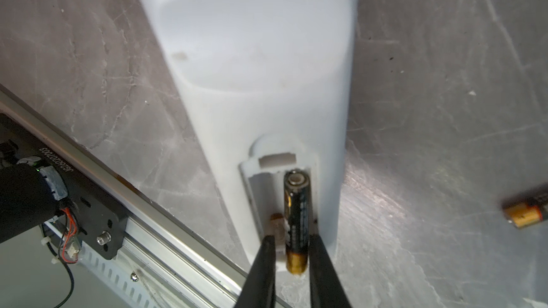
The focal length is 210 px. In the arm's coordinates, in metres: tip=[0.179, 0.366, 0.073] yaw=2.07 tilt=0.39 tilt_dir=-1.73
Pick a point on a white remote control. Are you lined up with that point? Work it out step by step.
White remote control: pixel (249, 39)
Spot straight below the gripper: (293, 246)
Error right in the image ≈ -0.001 m
Error up in the image ≈ 0.078 m
Image right, in the arm's axes = (cos(yaw), sin(yaw)) = (cos(2.07), sin(2.07)) = (-0.479, 0.878)
Image up, in the arm's axes = (-sin(yaw), cos(yaw)) = (-0.878, -0.479)
Move = error right × image right + error up × image up = -0.001 × (-0.479, 0.878) + 0.078 × (-0.878, -0.479) = (-0.068, -0.038) m
New position = tip + move = (0.179, 0.366) + (-0.068, -0.038) = (0.111, 0.328) m
Length of the move = √((-0.068)² + (-0.038)²) = 0.078 m
Lined up (within 0.02 m)? 0.078 ≥ 0.02, so no
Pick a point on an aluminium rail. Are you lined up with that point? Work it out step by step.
Aluminium rail: pixel (158, 236)
Spot straight below the gripper: (293, 246)
Error right in the image ≈ -0.168 m
Error up in the image ≈ -0.085 m (measured in the arm's xy plane; from this camera angle, the point appears above the landing spot)
Image right, in the arm's axes = (cos(yaw), sin(yaw)) = (cos(2.07), sin(2.07)) = (-0.479, 0.878)
Image up, in the arm's axes = (-sin(yaw), cos(yaw)) = (-0.878, -0.479)
Move = error right × image right + error up × image up = -0.168 × (-0.479, 0.878) + (-0.085) × (-0.878, -0.479) = (0.155, -0.107) m
New position = tip + move = (0.179, 0.366) + (0.155, -0.107) = (0.334, 0.259) m
Length of the move = √(0.155² + (-0.107)²) = 0.188 m
Lined up (within 0.02 m)? 0.188 ≥ 0.02, so no
